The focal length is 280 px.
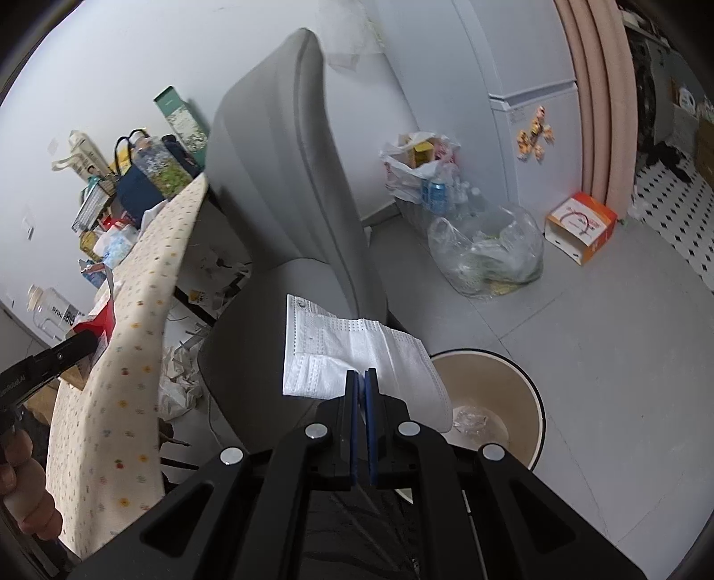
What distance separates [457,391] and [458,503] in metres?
0.471

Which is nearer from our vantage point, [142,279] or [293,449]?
[293,449]

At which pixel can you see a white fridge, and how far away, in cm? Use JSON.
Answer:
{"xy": [530, 111], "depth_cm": 50.0}

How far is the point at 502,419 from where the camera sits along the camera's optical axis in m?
0.460

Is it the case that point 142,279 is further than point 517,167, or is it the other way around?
point 517,167

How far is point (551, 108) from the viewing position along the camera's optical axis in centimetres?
49.8

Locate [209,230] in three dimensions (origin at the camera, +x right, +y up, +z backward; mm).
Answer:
(-639, 326, -1039)

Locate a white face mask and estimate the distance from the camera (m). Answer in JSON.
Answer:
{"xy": [358, 356], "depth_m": 0.143}

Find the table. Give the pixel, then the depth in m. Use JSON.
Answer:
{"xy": [128, 372], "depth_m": 0.179}

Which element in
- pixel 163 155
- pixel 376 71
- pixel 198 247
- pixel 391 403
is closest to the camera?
pixel 391 403

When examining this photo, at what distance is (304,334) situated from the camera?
0.147 metres

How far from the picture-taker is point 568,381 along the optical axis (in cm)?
58.5

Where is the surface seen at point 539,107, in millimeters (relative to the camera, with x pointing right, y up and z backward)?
(519, 564, -493)

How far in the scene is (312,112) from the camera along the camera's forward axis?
244 millimetres

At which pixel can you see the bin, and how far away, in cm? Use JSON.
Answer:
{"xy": [496, 402], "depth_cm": 44.6}

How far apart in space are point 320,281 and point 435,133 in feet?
2.593

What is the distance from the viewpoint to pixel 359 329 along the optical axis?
160 mm

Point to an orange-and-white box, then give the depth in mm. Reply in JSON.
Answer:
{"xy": [582, 228], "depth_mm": 688}

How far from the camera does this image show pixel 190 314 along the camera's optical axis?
1251 mm

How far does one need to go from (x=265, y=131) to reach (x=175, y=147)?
1.223ft

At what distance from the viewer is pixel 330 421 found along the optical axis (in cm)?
8.8

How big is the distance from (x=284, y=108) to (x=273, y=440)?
0.485 m
